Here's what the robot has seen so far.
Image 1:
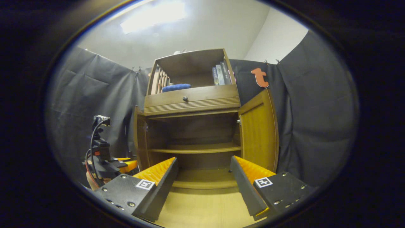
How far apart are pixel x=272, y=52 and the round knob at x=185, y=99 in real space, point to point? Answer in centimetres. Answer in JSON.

{"result_cm": 172.5}

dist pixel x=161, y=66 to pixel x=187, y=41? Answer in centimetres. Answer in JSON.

{"result_cm": 143.1}

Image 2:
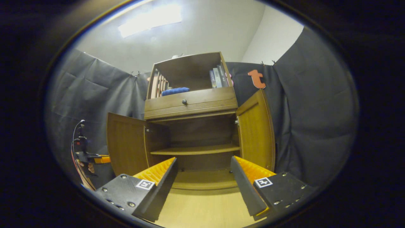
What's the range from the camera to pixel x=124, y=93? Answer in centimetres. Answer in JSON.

{"result_cm": 81.9}

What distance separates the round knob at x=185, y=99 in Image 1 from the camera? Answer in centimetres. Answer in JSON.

{"result_cm": 52.1}

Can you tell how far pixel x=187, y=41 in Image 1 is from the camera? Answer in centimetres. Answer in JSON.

{"result_cm": 155.1}

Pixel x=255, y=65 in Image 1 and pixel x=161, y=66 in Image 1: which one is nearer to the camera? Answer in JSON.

{"result": "pixel x=161, y=66 in Image 1"}

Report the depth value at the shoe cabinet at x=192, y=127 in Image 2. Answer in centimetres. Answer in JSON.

{"result_cm": 91.6}

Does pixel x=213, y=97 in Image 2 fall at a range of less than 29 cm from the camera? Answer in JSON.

{"result": false}

